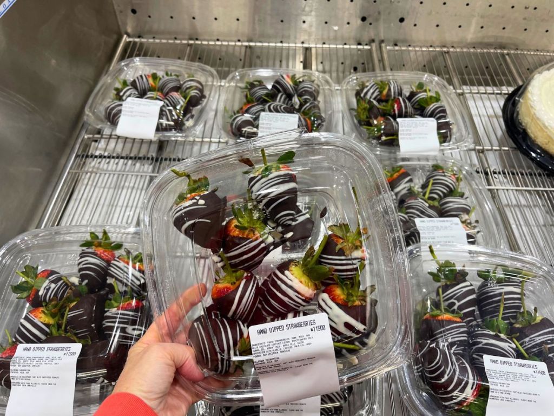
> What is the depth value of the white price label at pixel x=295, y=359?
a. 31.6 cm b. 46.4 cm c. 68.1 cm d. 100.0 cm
a.
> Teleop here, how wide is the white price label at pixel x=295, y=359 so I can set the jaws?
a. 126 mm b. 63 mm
b.
